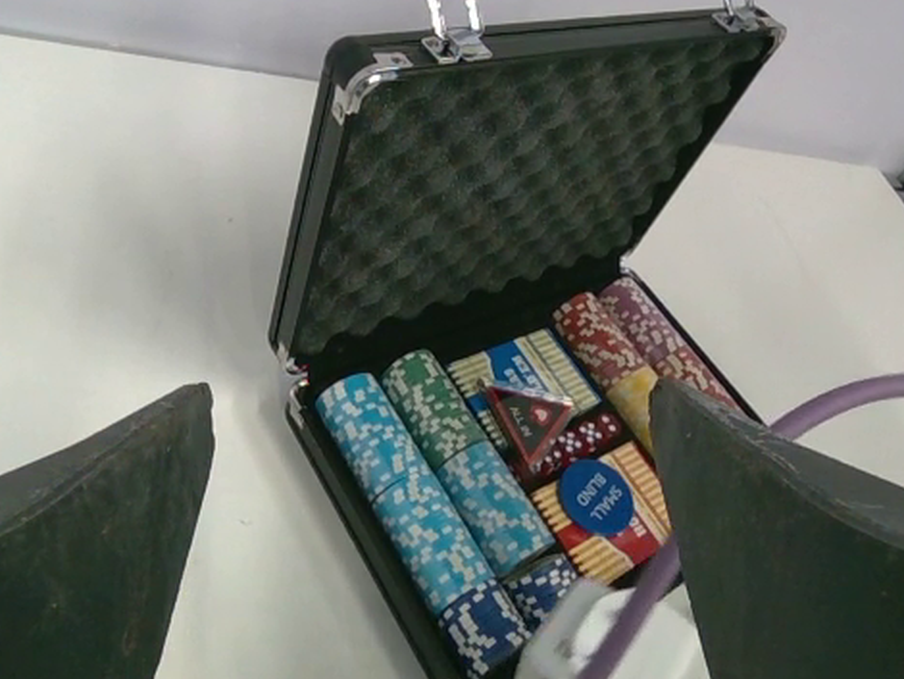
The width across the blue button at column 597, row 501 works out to forty-seven millimetres.
